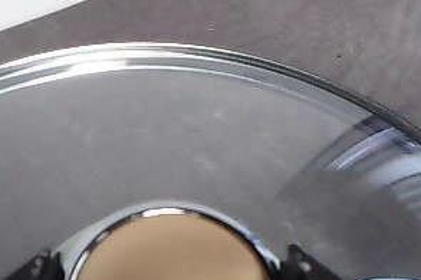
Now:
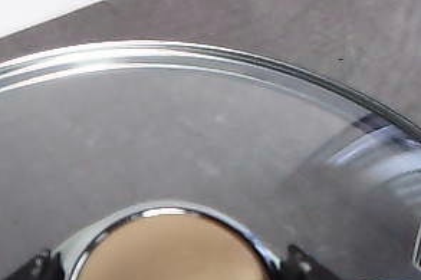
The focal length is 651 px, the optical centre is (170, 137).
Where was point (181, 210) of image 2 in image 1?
moved
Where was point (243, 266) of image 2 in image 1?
moved
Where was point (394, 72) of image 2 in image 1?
[393, 69]
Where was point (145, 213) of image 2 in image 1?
moved
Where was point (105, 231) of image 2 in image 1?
moved
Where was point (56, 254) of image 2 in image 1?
on the gripper
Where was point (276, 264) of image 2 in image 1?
on the gripper
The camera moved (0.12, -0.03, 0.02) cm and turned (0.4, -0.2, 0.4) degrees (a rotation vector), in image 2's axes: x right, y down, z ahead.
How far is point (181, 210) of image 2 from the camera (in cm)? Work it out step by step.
Match in image 1: it moved, so can't triangulate
Depth: about 12.5 cm
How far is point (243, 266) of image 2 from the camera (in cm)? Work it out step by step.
Match in image 1: it moved, so can't triangulate
Depth: about 11.6 cm
